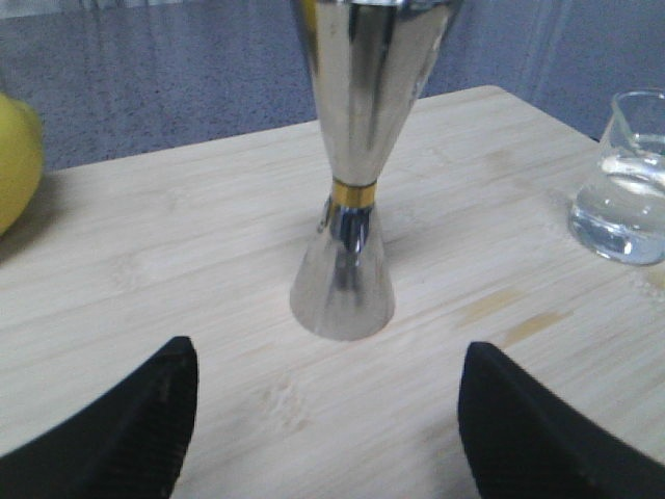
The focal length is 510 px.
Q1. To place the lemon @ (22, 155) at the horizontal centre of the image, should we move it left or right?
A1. Right

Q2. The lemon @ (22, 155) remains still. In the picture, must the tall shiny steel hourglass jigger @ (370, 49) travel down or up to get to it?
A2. Down

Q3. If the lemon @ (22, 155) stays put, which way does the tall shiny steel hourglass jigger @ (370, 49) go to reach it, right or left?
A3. Left

